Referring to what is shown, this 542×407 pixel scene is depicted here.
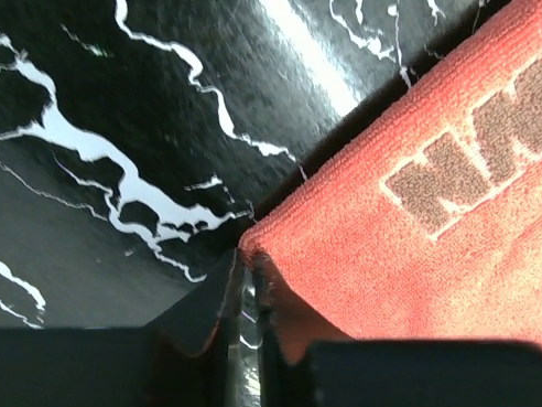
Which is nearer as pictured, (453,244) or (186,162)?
(186,162)

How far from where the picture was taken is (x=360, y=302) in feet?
0.52

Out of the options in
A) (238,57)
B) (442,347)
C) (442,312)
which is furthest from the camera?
(442,312)

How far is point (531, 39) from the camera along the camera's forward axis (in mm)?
126

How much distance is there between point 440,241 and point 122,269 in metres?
0.11

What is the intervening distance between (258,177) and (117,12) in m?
0.06

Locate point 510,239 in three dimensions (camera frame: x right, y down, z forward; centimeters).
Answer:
(8.5, 1.3, 15.6)

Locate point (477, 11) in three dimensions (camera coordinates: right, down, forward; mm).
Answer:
(62, -58, 131)

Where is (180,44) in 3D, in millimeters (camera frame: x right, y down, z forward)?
(-25, -44, 117)

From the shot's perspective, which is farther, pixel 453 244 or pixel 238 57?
pixel 453 244

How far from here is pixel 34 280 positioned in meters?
0.14

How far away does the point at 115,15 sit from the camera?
110 millimetres

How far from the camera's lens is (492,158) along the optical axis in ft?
0.46

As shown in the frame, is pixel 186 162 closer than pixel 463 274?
Yes

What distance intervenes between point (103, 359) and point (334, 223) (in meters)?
0.12

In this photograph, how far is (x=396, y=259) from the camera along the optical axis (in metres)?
0.15

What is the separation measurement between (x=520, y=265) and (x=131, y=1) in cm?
15.8

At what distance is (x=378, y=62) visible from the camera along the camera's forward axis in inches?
5.18

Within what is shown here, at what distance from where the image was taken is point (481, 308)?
169mm

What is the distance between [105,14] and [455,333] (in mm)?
167

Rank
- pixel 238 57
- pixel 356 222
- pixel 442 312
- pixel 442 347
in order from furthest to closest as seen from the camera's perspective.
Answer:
pixel 442 312 > pixel 356 222 > pixel 238 57 > pixel 442 347

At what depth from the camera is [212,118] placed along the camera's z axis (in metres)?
0.13

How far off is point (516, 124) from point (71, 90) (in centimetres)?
13.3
